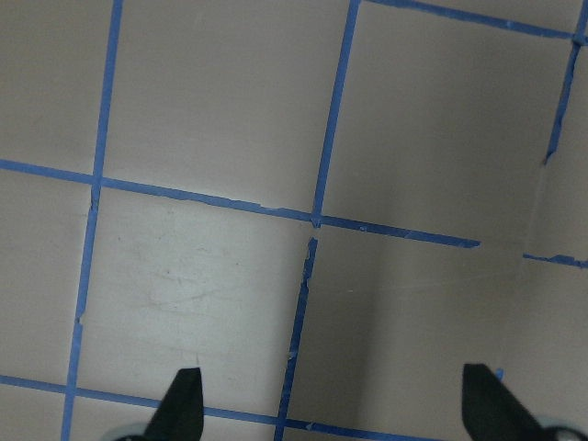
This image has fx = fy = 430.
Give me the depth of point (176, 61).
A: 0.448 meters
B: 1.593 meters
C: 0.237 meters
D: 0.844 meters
A: 0.448 meters

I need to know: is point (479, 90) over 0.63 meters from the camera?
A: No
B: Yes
A: No

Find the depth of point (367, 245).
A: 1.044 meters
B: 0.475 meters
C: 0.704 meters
B: 0.475 meters

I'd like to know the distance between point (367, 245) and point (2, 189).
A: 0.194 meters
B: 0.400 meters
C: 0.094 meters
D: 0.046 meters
B: 0.400 meters

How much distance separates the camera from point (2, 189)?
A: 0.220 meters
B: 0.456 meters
B: 0.456 meters

